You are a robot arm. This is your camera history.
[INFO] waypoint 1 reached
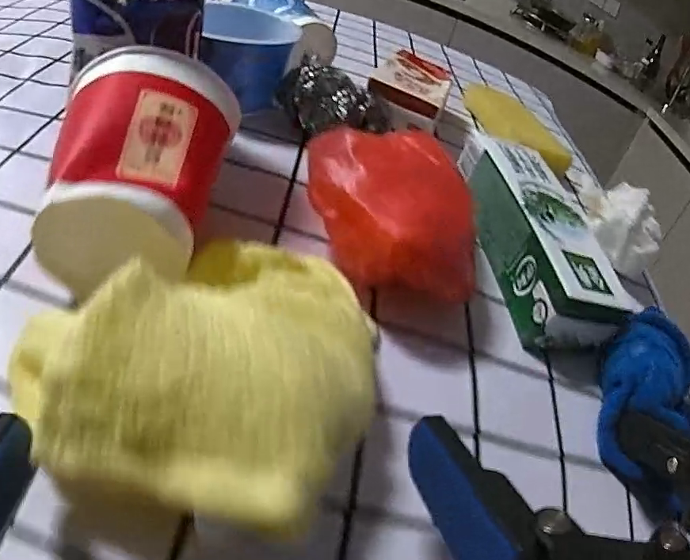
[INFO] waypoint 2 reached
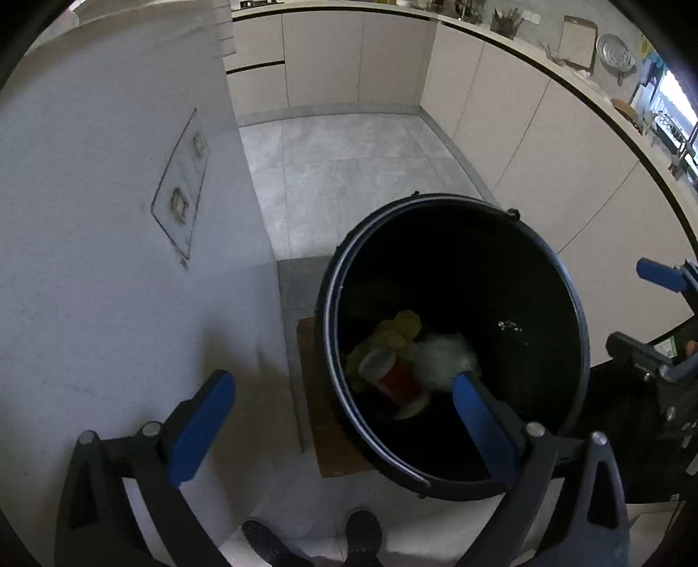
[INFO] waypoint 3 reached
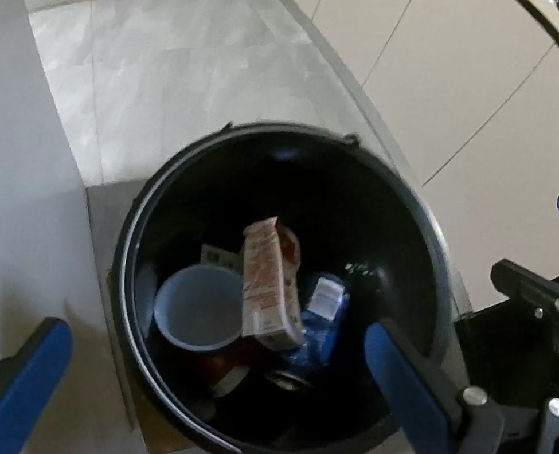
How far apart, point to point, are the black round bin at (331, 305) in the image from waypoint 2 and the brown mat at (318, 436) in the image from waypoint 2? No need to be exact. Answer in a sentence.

The direct distance between the black round bin at (331, 305) in the image from waypoint 2 and the brown mat at (318, 436) in the image from waypoint 2 works out to 27 cm.

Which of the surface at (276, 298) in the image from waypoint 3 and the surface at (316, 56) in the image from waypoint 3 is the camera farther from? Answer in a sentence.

When the surface at (276, 298) in the image from waypoint 3 and the surface at (316, 56) in the image from waypoint 3 are compared by camera distance, the farther is the surface at (316, 56) in the image from waypoint 3.

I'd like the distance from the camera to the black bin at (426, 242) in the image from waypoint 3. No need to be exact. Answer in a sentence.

From the lens, the black bin at (426, 242) in the image from waypoint 3 is about 26 cm away.

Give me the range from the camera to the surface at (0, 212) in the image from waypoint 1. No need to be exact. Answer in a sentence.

Looking through the camera, the surface at (0, 212) in the image from waypoint 1 is about 16 cm away.

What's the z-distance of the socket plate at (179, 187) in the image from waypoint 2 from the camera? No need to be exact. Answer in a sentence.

Looking through the camera, the socket plate at (179, 187) in the image from waypoint 2 is about 21 cm away.

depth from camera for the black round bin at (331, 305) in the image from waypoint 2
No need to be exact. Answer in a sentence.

The camera sees the black round bin at (331, 305) in the image from waypoint 2 at a depth of 16 cm.

